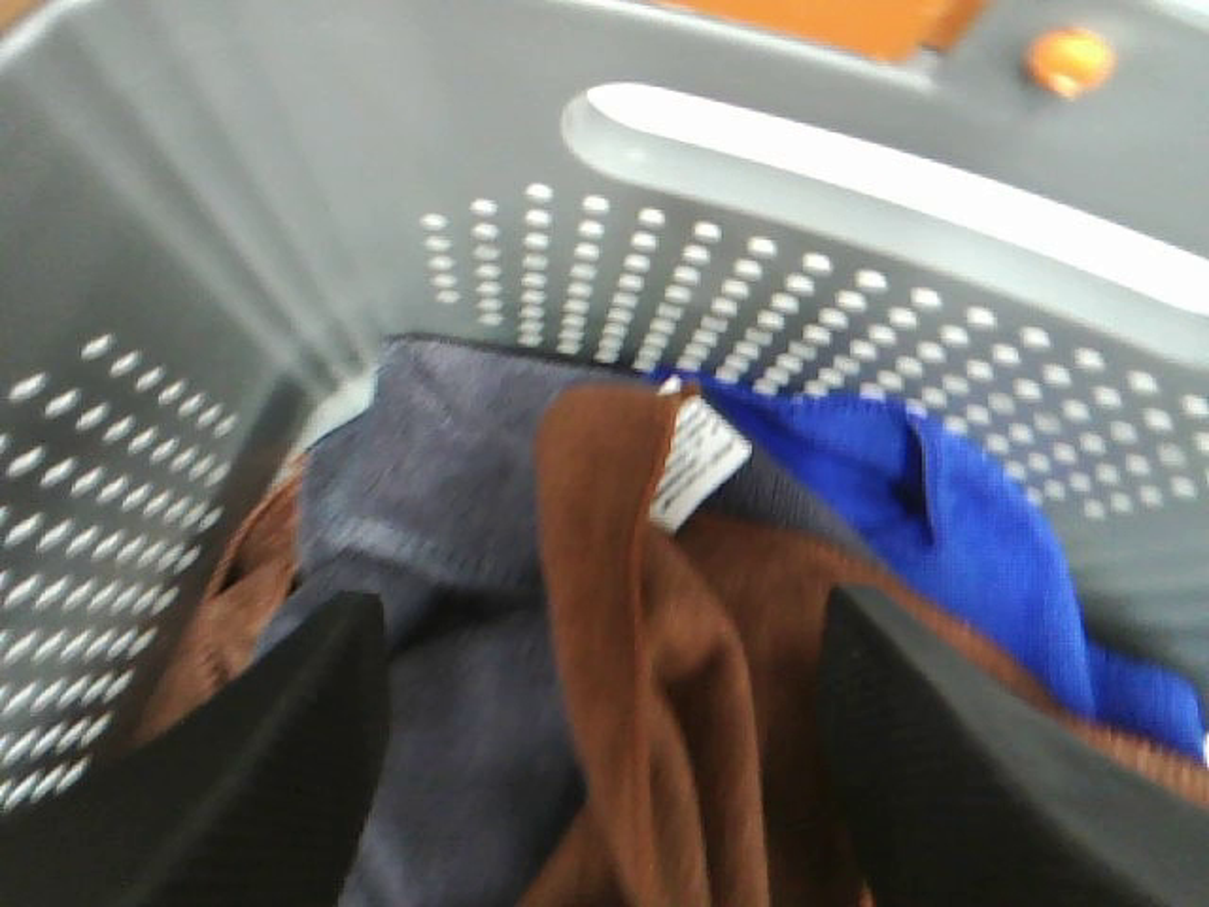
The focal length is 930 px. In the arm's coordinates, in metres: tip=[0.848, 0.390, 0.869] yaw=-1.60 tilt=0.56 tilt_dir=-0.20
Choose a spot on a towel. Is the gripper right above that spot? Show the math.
Towel: pixel (633, 645)
Spot straight below the gripper: (564, 638)
Error right in the picture ≈ 0.011 m
Error up in the picture ≈ -0.001 m
Picture right, in the arm's axes = (cos(yaw), sin(yaw)) = (cos(-1.60), sin(-1.60)) = (-0.029, -1.000)
Picture up, in the arm's axes = (-sin(yaw), cos(yaw)) = (1.000, -0.029)
Move = error right × picture right + error up × picture up = 0.011 × (-0.029, -1.000) + (-0.001) × (1.000, -0.029) = (-0.001, -0.011) m
Target = tip + move = (0.848, 0.390) + (-0.001, -0.011) = (0.847, 0.379) m
Length of the move = √((-0.001)² + (-0.011)²) = 0.011 m
Lined up (within 0.02 m)? 0.011 < 0.02, so yes
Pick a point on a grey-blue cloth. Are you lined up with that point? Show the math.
Grey-blue cloth: pixel (444, 548)
Spot straight below the gripper: (564, 638)
Error right in the picture ≈ -0.024 m
Error up in the picture ≈ 0.017 m
Picture right, in the arm's axes = (cos(yaw), sin(yaw)) = (cos(-1.60), sin(-1.60)) = (-0.029, -1.000)
Picture up, in the arm's axes = (-sin(yaw), cos(yaw)) = (1.000, -0.029)
Move = error right × picture right + error up × picture up = -0.024 × (-0.029, -1.000) + 0.017 × (1.000, -0.029) = (0.018, 0.024) m
Target = tip + move = (0.848, 0.390) + (0.018, 0.024) = (0.866, 0.414) m
Length of the move = √(0.018² + 0.024²) = 0.030 m
Lined up (within 0.02 m)? 0.030 ≥ 0.02, so no
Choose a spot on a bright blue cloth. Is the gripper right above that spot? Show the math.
Bright blue cloth: pixel (964, 499)
Spot straight below the gripper: (564, 638)
Error right in the picture ≈ 0.097 m
Error up in the picture ≈ 0.031 m
Picture right, in the arm's axes = (cos(yaw), sin(yaw)) = (cos(-1.60), sin(-1.60)) = (-0.029, -1.000)
Picture up, in the arm's axes = (-sin(yaw), cos(yaw)) = (1.000, -0.029)
Move = error right × picture right + error up × picture up = 0.097 × (-0.029, -1.000) + 0.031 × (1.000, -0.029) = (0.028, -0.098) m
Target = tip + move = (0.848, 0.390) + (0.028, -0.098) = (0.876, 0.292) m
Length of the move = √(0.028² + (-0.098)²) = 0.102 m
Lined up (within 0.02 m)? 0.102 ≥ 0.02, so no
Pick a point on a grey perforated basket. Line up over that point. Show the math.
Grey perforated basket: pixel (794, 248)
Spot straight below the gripper: (564, 638)
Error right in the picture ≈ 0.036 m
Error up in the picture ≈ 0.067 m
Picture right, in the arm's axes = (cos(yaw), sin(yaw)) = (cos(-1.60), sin(-1.60)) = (-0.029, -1.000)
Picture up, in the arm's axes = (-sin(yaw), cos(yaw)) = (1.000, -0.029)
Move = error right × picture right + error up × picture up = 0.036 × (-0.029, -1.000) + 0.067 × (1.000, -0.029) = (0.066, -0.038) m
Target = tip + move = (0.848, 0.390) + (0.066, -0.038) = (0.914, 0.352) m
Length of the move = √(0.066² + (-0.038)²) = 0.076 m
Lined up already (within 0.02 m)? 0.076 ≥ 0.02, so no
